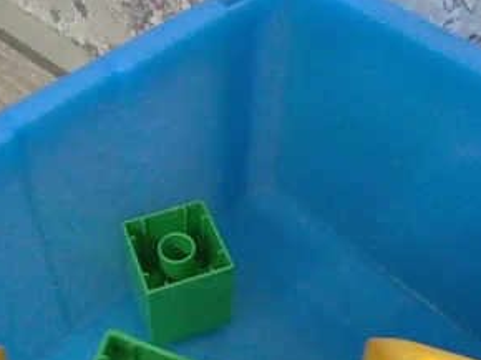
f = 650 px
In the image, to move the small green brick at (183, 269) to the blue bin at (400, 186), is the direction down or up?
up
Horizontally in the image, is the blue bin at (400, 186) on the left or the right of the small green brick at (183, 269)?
right
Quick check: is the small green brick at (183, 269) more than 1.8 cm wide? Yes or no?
yes
